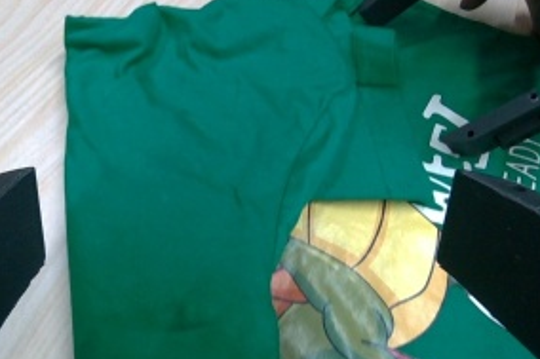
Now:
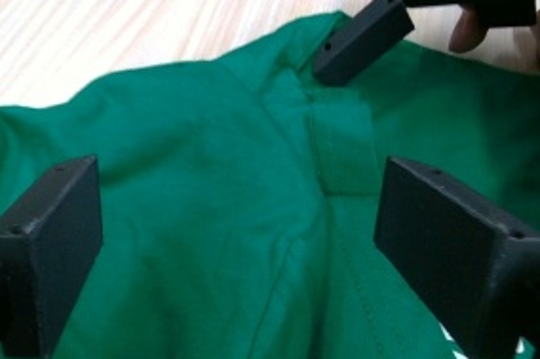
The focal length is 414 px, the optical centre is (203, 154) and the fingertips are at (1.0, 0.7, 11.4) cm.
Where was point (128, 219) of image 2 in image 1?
[235, 76]
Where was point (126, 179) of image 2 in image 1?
[234, 55]
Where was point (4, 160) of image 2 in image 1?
[159, 36]
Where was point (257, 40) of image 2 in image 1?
out of view
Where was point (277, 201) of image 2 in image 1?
[326, 74]
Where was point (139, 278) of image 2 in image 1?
[240, 104]
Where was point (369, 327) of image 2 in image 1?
[375, 154]
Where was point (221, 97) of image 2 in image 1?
[298, 15]
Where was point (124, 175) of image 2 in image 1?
[233, 53]
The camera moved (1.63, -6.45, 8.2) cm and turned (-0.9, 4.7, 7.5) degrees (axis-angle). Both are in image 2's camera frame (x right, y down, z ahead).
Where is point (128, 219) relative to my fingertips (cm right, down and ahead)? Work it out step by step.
Match in image 1: (235, 76)
Lens distortion: small
Without the rotation = (235, 76) rotated by (0.9, -4.7, -7.5) degrees = (190, 68)
Shift in y = 68 - 219 = -151 px
Pixels from centre = 68 - 154 = -86 px
Depth = (focal length · move down - pixels from centre · move ahead) / shift = (414 · (-6.45) - (-86) · 8.2) / (-151) = (-2670.3 - (-705.2)) / (-151) = -1965.1 / (-151) = 13.0 cm
Right of the camera = (x - centre x) · depth / focal length = (128 - 203) · 13.0 / 414 = -2.4 cm
Down from the camera = (y - centre y) · depth / focal length = (219 - 154) · 13.0 / 414 = 2.0 cm
Offset = (right, down, depth) - fingertips = (-2.4, 2.0, 13.0) - (1.0, 0.7, 11.4) = (-3.4, 1.3, 1.6) cm
Between the fingers? maybe
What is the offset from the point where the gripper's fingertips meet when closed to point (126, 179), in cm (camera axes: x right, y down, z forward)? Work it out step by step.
Match in image 1: (234, 55)
Lens distortion: small
Without the rotation = (234, 55) rotated by (0.9, -4.7, -7.5) degrees = (186, 47)
Shift in y = 47 - 179 = -132 px
Pixels from centre = 47 - 154 = -107 px
Depth = (focal length · move down - pixels from centre · move ahead) / shift = (414 · (-6.45) - (-107) · 8.2) / (-132) = (-2670.3 - (-877.4)) / (-132) = -1792.9 / (-132) = 13.6 cm
Right of the camera = (x - centre x) · depth / focal length = (126 - 203) · 13.6 / 414 = -2.5 cm
Down from the camera = (y - centre y) · depth / focal length = (179 - 154) · 13.6 / 414 = 0.8 cm
Offset = (right, down, depth) - fingertips = (-2.5, 0.8, 13.6) - (1.0, 0.7, 11.4) = (-3.5, 0.1, 2.2) cm
Between the fingers? no
